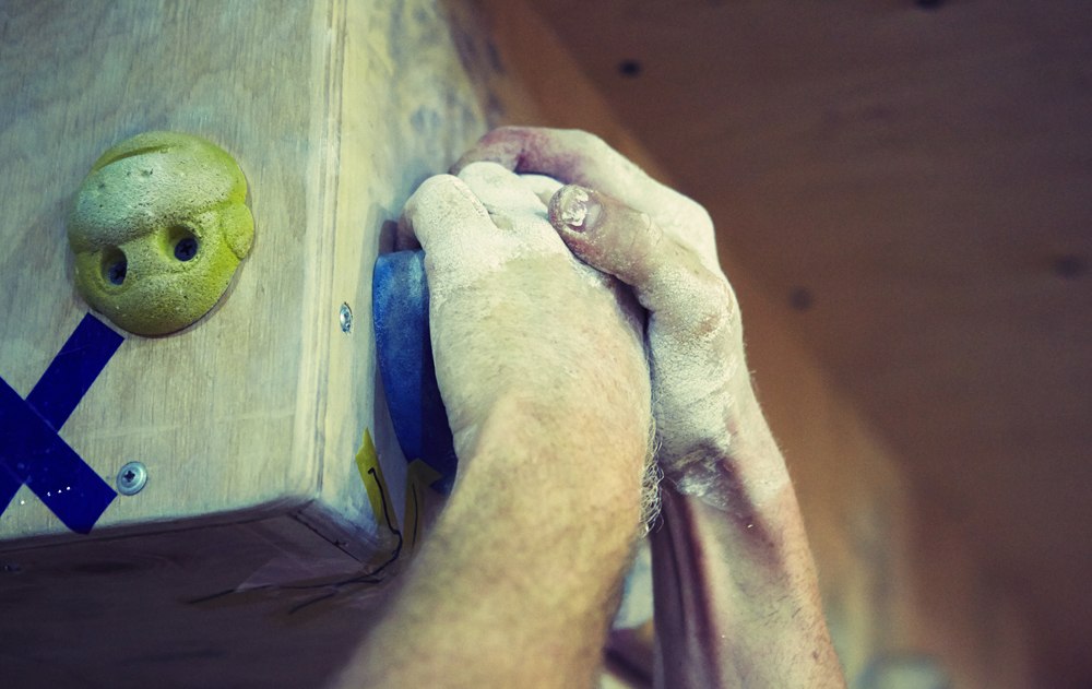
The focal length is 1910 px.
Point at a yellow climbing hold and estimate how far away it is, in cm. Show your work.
Location: (159, 230)
Edges: (125, 329), (194, 137)
Size in the image = √((194 − 125)² + (329 − 137)²) = 204 px
Real size ≈ 8.5 cm
Depth = focal length × real size ÷ size in the image = 1910 × 8.5 ÷ 204 = 79.6 cm
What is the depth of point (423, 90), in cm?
92.3
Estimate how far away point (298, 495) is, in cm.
75.4
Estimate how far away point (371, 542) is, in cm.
80.4
